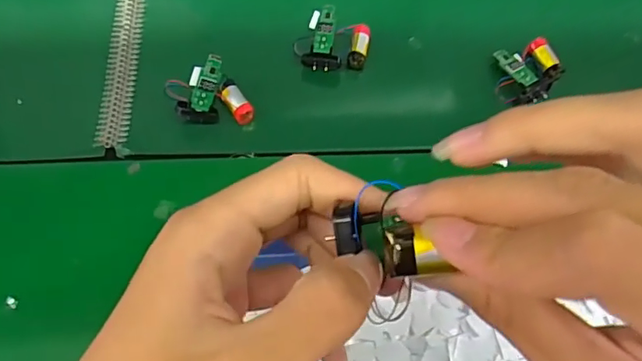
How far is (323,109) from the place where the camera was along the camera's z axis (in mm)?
445

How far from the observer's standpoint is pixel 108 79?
1.441 feet

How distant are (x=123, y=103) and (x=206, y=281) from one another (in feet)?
1.053

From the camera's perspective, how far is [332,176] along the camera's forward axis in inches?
6.90

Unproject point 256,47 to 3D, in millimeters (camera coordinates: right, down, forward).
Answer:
(-57, -118, 463)

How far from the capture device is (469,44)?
1.521 ft

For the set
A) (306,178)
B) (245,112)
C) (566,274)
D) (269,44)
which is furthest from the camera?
(269,44)

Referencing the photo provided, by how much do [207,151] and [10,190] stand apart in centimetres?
14.9

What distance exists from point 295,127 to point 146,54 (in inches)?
5.72

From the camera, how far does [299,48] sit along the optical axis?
0.450 metres

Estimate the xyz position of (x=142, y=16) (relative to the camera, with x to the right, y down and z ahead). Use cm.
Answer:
(-16.1, -14.7, 46.8)

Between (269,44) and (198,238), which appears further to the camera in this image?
(269,44)

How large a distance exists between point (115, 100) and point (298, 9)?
18.1 centimetres

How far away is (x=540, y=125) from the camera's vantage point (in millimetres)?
144

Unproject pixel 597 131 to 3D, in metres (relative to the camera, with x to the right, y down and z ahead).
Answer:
(0.072, -0.013, 0.137)

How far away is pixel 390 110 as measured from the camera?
0.446 metres

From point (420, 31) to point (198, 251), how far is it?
37.3cm

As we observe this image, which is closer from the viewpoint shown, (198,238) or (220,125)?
(198,238)

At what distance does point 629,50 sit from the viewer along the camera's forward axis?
464 millimetres

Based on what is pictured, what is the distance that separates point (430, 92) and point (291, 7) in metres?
0.150

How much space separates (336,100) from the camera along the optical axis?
449 millimetres

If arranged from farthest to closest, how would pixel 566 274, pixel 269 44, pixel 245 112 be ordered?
pixel 269 44
pixel 245 112
pixel 566 274

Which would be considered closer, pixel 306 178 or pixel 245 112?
pixel 306 178
